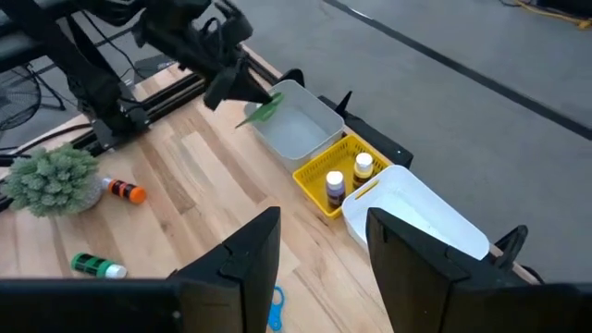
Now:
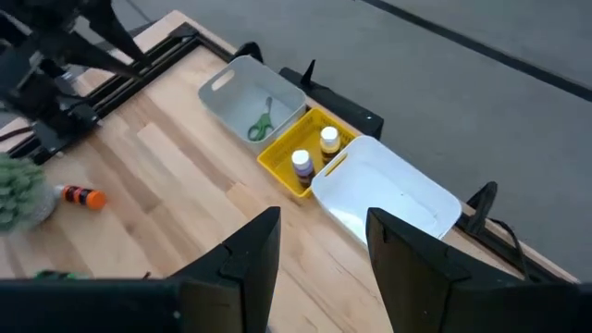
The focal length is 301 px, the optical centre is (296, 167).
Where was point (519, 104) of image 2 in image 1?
[557, 156]
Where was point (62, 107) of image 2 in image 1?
[121, 109]
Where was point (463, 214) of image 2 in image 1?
[490, 253]
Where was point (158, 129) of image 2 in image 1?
[201, 138]
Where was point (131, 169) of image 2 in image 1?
[173, 172]
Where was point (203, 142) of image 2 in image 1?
[242, 155]
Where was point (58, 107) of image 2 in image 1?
[119, 108]
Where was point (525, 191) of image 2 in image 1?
[560, 248]
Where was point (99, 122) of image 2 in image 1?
[150, 126]
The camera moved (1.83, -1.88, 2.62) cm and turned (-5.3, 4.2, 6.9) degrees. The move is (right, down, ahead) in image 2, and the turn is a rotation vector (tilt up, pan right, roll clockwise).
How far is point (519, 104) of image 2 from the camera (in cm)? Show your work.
Same point in image 1: (557, 156)
Lens distortion: small
Corrected for the turn = (557, 156) rotated by (5.3, -4.2, -6.9) degrees = (519, 101)
Parallax in y = 101 - 104 = -3 px, too small to triangulate
Estimated depth ≈ 158.7 cm
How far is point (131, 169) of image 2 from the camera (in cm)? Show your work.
Same point in image 1: (173, 172)
Lens distortion: small
Corrected for the turn = (173, 172) rotated by (5.3, -4.2, -6.9) degrees = (146, 161)
Parallax in x = 146 - 131 = 15 px
Pixels from centre = 146 - 296 = -150 px
Depth = (focal length * move right - pixels from centre * move ahead) / parallax = (301 * 1.83 - (-150) * 2.62) / 15 = (550.83 - (-393)) / 15 = 943.83 / 15 = 62.9 cm
